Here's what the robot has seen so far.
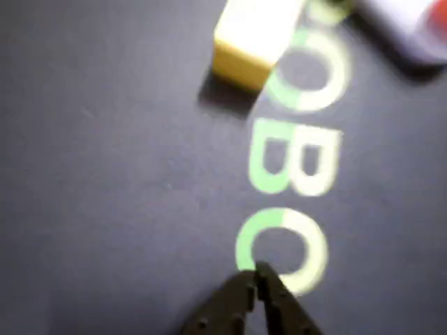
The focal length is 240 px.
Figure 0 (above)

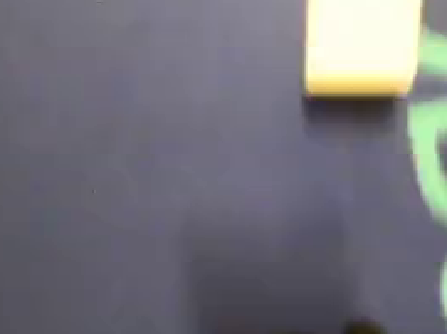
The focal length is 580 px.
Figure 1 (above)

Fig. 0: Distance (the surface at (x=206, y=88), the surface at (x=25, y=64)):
8.4 centimetres
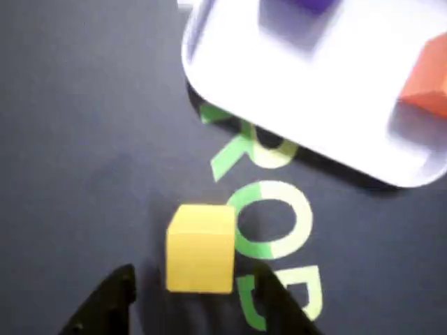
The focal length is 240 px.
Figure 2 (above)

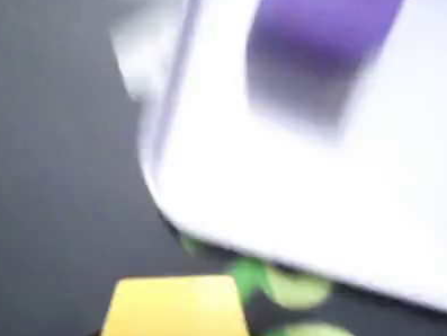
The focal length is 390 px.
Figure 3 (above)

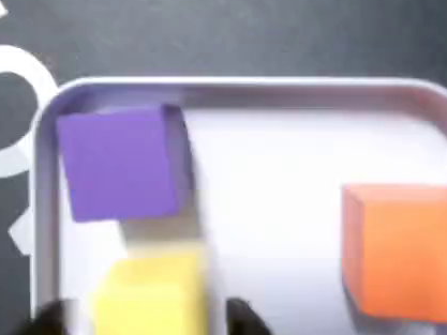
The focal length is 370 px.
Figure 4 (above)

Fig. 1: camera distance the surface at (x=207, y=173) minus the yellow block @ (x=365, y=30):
4.1 centimetres
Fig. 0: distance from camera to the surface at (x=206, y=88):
12.0 centimetres
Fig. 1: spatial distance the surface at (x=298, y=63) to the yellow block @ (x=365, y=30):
2.9 centimetres
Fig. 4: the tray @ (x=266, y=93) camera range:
12.5 centimetres
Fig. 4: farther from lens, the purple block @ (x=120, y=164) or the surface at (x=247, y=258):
the surface at (x=247, y=258)
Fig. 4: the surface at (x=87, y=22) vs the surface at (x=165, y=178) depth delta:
2.5 centimetres
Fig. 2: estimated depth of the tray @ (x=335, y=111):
11.8 centimetres
